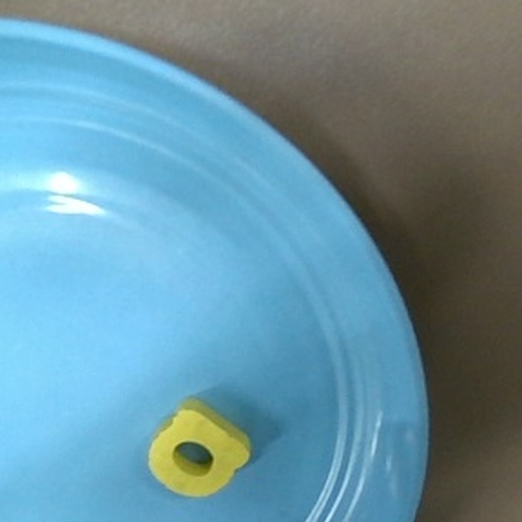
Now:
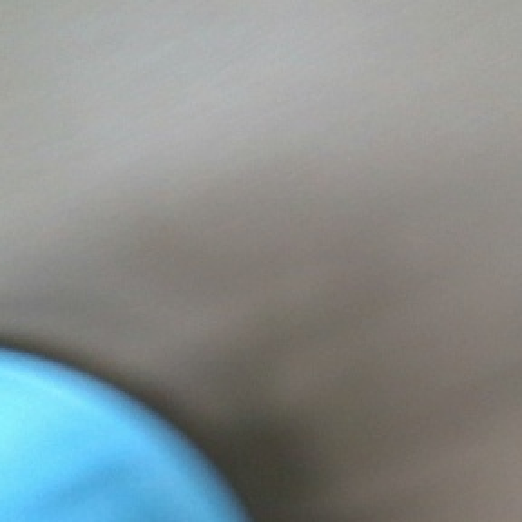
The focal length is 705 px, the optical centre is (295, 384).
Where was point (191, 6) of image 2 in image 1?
out of view
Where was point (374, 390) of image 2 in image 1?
out of view
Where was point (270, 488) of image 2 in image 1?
[412, 215]
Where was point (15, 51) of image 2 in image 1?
out of view
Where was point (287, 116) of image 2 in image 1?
out of view
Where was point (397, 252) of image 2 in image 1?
out of view
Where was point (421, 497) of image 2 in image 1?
out of view
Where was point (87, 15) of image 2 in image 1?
out of view
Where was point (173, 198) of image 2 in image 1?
out of view
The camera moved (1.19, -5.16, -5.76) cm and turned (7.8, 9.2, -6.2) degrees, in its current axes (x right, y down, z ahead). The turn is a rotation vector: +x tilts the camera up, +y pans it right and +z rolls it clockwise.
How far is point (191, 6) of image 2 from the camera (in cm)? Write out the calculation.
In image 1: out of view, so can't triangulate
Depth by eye ≈ 19.7 cm
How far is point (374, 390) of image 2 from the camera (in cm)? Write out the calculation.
In image 1: out of view, so can't triangulate
Depth by eye ≈ 23.5 cm
